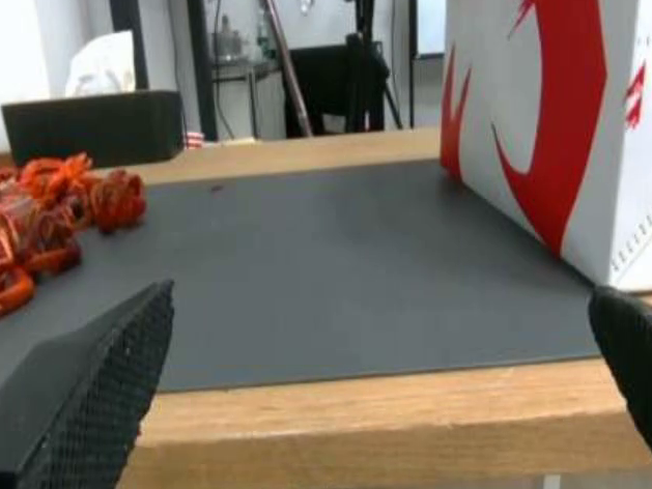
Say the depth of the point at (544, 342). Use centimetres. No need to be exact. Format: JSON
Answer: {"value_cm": 22}
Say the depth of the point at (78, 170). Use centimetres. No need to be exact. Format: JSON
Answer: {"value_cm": 51}
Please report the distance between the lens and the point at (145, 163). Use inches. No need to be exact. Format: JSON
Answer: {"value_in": 30}
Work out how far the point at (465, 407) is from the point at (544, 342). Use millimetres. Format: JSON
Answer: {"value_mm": 56}
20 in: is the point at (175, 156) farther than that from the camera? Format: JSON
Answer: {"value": true}
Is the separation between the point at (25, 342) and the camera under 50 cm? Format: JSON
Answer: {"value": true}
